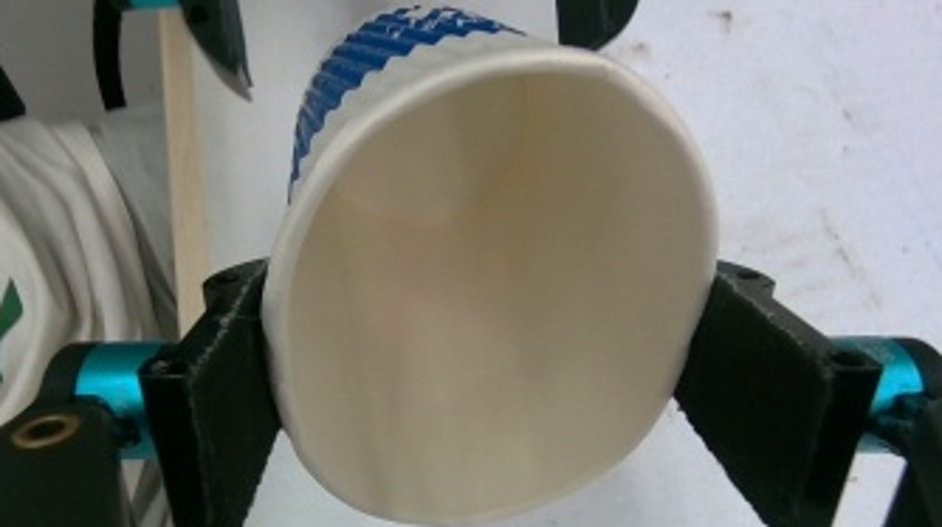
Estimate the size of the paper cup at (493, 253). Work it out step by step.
Real size: about 8.3 cm
Edge pixels: (442, 523), (535, 41)
Size in the image = sqrt((535 - 442)^2 + (523 - 41)^2) = 491 px
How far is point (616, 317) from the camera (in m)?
0.125
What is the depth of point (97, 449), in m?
0.068
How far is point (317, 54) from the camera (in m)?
0.285
